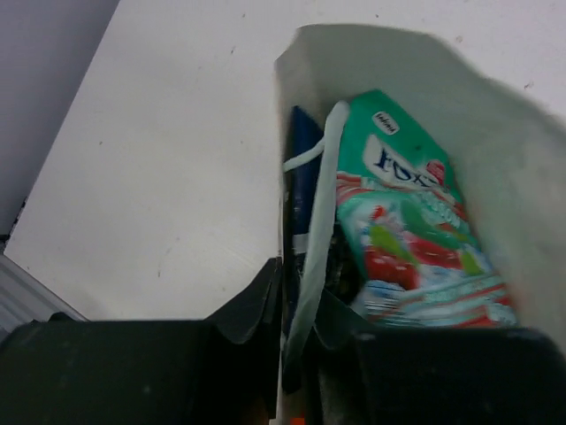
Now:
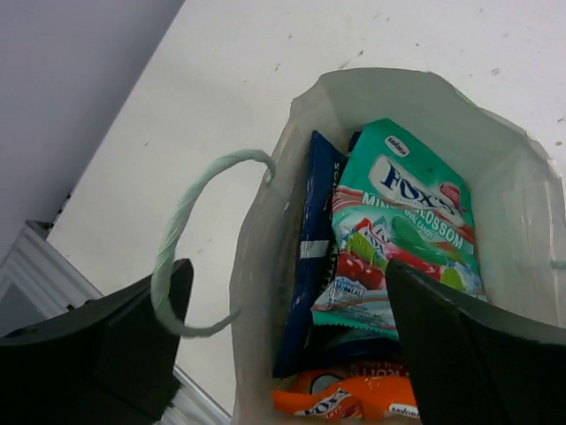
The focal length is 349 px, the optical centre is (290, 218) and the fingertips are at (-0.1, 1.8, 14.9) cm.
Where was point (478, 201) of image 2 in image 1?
[470, 178]
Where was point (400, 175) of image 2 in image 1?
[390, 155]
